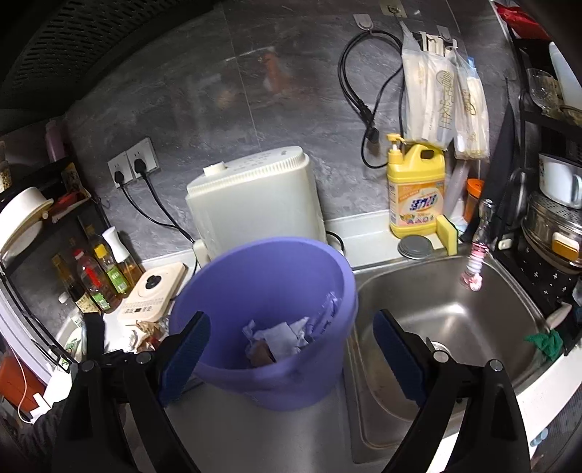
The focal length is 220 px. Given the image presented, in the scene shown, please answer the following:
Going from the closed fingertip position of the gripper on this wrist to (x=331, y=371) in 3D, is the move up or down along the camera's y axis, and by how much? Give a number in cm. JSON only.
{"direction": "down", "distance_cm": 9.1}

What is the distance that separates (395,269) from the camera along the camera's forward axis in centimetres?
42.1

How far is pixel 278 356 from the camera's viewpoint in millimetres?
247

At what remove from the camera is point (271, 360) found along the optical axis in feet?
0.83

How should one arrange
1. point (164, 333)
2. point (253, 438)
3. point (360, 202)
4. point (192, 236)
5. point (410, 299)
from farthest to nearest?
point (192, 236)
point (360, 202)
point (410, 299)
point (164, 333)
point (253, 438)

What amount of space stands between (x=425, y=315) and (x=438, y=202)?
27.2 centimetres

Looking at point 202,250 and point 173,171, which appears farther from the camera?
point 173,171

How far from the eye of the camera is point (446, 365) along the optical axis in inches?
2.42

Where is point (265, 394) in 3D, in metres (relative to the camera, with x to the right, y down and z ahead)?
(-0.024, 0.136, 0.177)

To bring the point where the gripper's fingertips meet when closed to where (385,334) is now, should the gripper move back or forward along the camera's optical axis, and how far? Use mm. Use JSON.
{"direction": "back", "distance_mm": 34}

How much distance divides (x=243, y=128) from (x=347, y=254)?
1.204 feet

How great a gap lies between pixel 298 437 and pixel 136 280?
2.088ft

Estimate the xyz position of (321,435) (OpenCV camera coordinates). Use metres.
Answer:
(0.037, 0.227, 0.202)

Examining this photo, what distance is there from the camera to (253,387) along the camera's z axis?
5.42 inches

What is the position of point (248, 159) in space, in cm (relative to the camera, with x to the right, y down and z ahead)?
(-7.5, -15.8, 37.0)

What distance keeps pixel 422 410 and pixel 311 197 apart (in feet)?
0.98

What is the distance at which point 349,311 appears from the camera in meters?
0.17

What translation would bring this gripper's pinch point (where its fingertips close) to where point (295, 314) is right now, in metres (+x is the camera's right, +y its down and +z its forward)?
(0.005, 0.059, 0.194)

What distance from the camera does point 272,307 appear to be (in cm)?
32.2

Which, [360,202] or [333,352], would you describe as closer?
[333,352]

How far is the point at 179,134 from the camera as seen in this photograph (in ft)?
1.41

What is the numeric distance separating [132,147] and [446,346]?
90.7 cm

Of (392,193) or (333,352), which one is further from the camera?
(392,193)

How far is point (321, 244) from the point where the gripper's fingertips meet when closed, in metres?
0.14

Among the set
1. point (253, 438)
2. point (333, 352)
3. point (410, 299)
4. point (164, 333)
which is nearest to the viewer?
point (333, 352)

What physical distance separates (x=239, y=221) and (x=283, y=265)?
84mm

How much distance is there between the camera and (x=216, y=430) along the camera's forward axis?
0.731 feet
